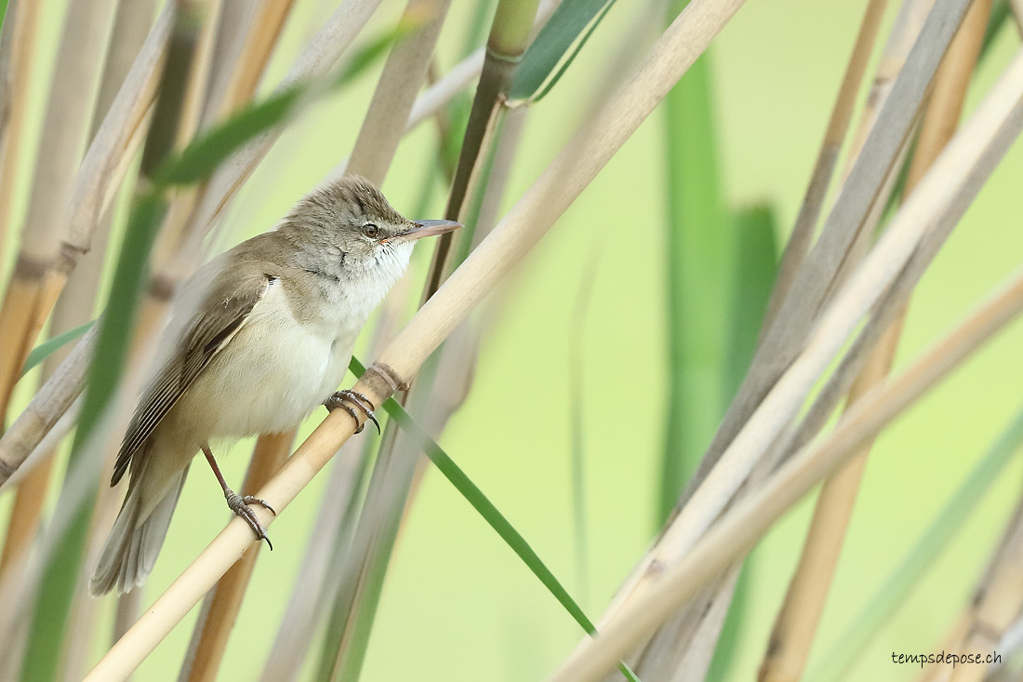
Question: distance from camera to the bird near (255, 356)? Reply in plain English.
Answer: Depth: 0.441 m.

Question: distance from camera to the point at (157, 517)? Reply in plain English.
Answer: Depth: 0.450 m.

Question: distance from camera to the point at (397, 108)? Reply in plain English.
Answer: Depth: 0.358 m.

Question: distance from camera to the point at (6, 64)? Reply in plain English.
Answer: Depth: 0.346 m.

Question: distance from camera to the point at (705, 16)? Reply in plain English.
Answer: Depth: 0.327 m.

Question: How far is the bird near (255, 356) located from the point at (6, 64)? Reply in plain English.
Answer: Roughly 0.128 m.

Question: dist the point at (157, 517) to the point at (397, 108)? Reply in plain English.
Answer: Looks like 0.171 m.

